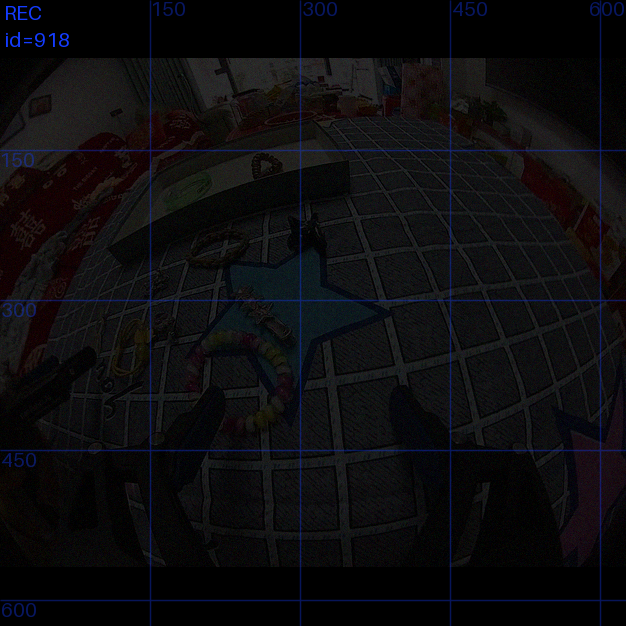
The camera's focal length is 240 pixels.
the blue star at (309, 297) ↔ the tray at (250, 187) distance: 12.5 cm
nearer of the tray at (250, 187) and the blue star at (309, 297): the blue star
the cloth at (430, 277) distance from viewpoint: 14.7 cm
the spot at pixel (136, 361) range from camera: 15.8 cm
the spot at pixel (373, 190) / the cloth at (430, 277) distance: 11.7 cm
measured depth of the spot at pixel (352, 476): 10.1 cm
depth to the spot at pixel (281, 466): 11.0 cm
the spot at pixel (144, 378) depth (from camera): 14.9 cm
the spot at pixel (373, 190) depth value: 20.4 cm
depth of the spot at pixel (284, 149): 29.3 cm
